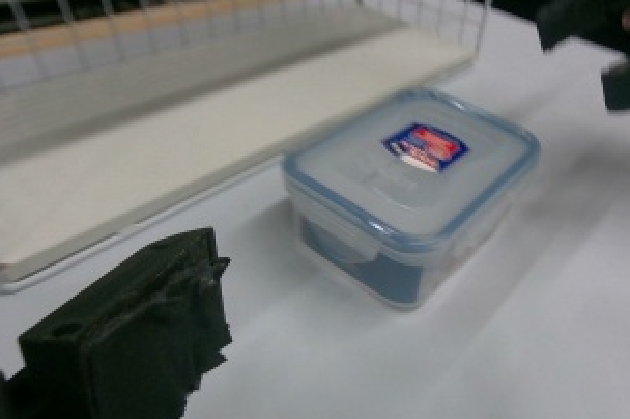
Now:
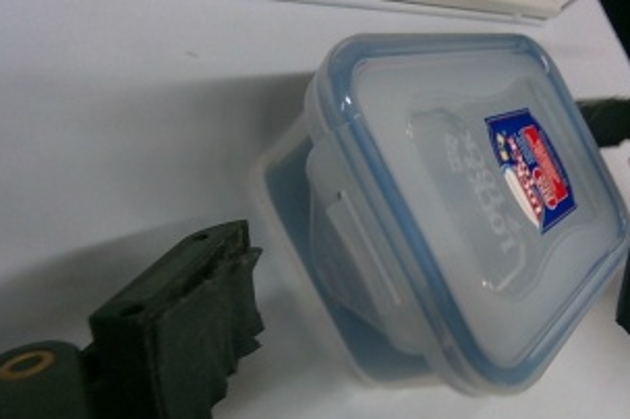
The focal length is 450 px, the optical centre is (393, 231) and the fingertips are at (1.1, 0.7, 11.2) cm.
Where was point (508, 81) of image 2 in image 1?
[397, 117]
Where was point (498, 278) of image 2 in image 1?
[412, 202]
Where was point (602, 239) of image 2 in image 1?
[508, 156]
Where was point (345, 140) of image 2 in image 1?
[302, 187]
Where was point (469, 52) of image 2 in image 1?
[364, 114]
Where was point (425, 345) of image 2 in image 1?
[376, 246]
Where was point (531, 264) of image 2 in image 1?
[436, 189]
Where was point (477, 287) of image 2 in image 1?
[399, 210]
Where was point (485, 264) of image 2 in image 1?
[401, 199]
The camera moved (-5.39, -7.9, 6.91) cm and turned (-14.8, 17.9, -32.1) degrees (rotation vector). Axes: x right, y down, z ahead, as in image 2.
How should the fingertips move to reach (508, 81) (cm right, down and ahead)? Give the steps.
Match in image 1: (397, 117)
Lens distortion: small
Without the rotation = (397, 117) rotated by (14.8, -17.9, 32.1) degrees = (357, -36)
Parallax in x = 357 - 508 = -151 px
Pixels from centre = 357 - 393 = -36 px
Depth = (focal length × move right - pixels from centre × move ahead) / parallax = (450 × (-5.39) - (-36) × 6.91) / (-151) = (-2425.5 - (-248.76)) / (-151) = -2176.74 / (-151) = 14.4 cm
Right of the camera = (x - centre x) × depth / focal length = (508 - 393) × 14.4 / 450 = 3.7 cm
Down from the camera = (y - centre y) × depth / focal length = (81 - 231) × 14.4 / 450 = -4.8 cm
Offset = (right, down, depth) - fingertips = (3.7, -4.8, 14.4) - (1.1, 0.7, 11.2) = (2.6, -5.5, 3.2) cm
Between the fingers? no
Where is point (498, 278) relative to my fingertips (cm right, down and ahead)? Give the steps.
Match in image 1: (412, 202)
Lens distortion: small
Without the rotation = (412, 202) rotated by (14.8, -17.9, 32.1) degrees = (321, 59)
Parallax in y = 59 - 278 = -219 px
Pixels from centre = 59 - 231 = -172 px
Depth = (focal length × move down - pixels from centre × move ahead) / parallax = (450 × (-7.9) - (-172) × 6.91) / (-219) = (-3555 - (-1188.52)) / (-219) = -2366.48 / (-219) = 10.8 cm
Right of the camera = (x - centre x) × depth / focal length = (498 - 393) × 10.8 / 450 = 2.5 cm
Down from the camera = (y - centre y) × depth / focal length = (278 - 231) × 10.8 / 450 = 1.1 cm
Offset = (right, down, depth) - fingertips = (2.5, 1.1, 10.8) - (1.1, 0.7, 11.2) = (1.4, 0.4, -0.4) cm
Between the fingers? yes
